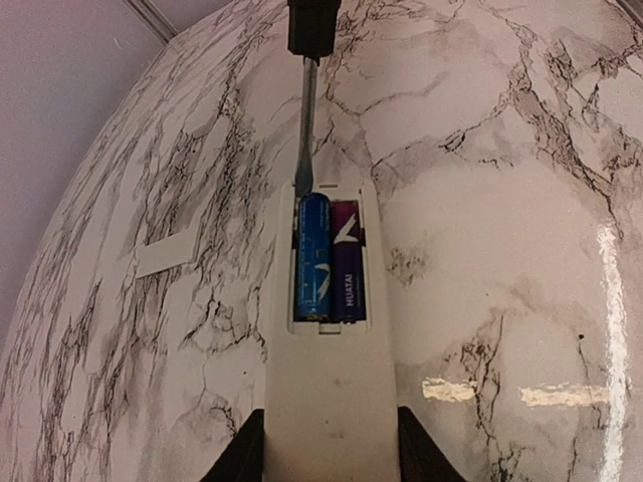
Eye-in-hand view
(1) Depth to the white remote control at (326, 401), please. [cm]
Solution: 8.2
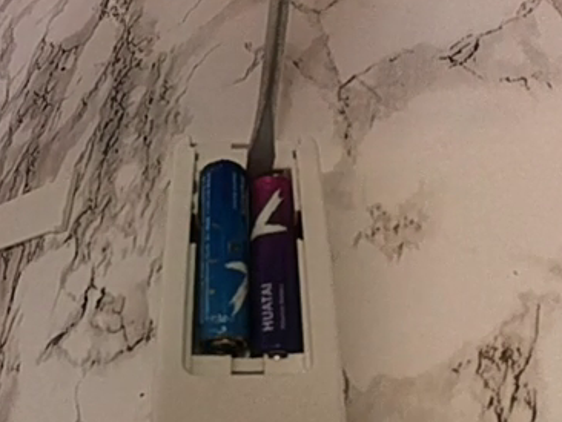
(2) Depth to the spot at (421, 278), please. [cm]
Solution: 11.5
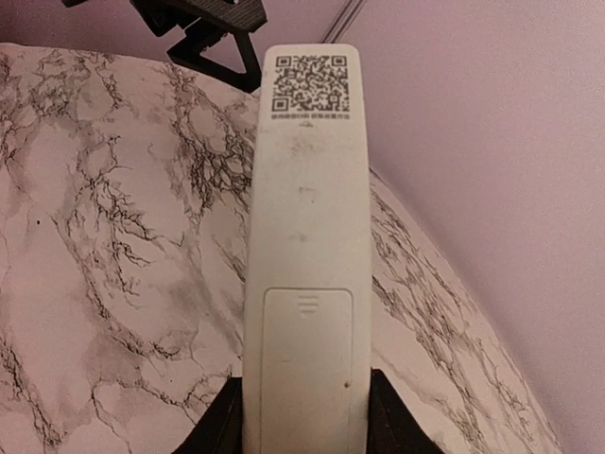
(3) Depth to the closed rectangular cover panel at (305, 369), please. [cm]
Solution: 7.9
